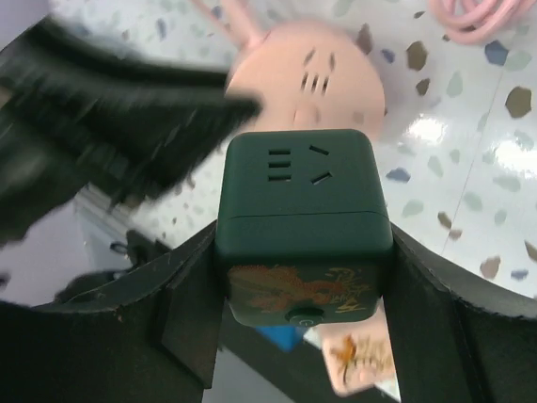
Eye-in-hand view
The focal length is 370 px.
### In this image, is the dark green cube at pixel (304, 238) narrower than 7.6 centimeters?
yes

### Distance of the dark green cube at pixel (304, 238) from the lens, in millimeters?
111 millimeters

